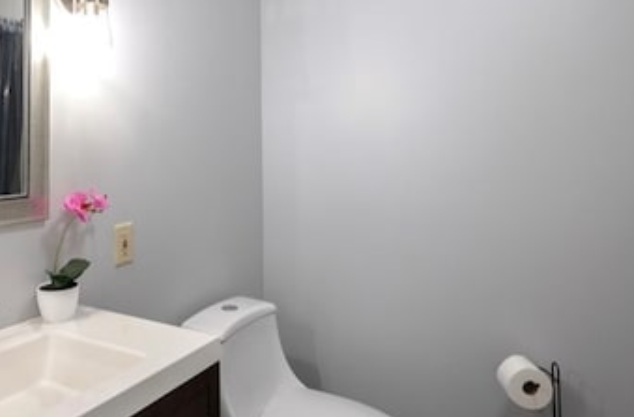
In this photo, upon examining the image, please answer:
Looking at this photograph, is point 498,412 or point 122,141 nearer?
point 122,141

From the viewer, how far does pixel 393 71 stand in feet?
5.85

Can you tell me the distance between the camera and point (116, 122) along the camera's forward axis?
132cm

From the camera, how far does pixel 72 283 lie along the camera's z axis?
1.16m

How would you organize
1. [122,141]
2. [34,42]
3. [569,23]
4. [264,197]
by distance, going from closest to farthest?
[34,42], [122,141], [569,23], [264,197]

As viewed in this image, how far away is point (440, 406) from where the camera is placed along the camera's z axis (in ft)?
6.11

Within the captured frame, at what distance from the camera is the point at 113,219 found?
1340mm

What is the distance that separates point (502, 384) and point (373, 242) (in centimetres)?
54

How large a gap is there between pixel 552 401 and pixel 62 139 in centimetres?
155

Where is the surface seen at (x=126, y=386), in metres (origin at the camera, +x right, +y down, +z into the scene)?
(-0.31, 0.28, 0.85)

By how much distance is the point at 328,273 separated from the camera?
6.39 ft

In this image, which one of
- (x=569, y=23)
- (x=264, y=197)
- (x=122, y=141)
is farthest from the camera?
(x=264, y=197)

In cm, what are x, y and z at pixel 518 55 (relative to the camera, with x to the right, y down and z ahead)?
(60, -47, 164)

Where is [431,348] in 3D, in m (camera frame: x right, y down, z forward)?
(0.35, 0.44, 1.85)

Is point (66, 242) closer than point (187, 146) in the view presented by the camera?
Yes

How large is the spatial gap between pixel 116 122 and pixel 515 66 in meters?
1.19

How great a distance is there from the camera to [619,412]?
1.69 metres

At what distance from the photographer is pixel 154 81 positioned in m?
1.43

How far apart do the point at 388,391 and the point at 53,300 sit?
1213mm

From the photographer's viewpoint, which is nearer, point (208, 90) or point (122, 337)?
point (122, 337)

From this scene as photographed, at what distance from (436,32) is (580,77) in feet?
1.40

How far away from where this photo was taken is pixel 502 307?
175 cm

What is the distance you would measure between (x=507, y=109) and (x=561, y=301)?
0.58m
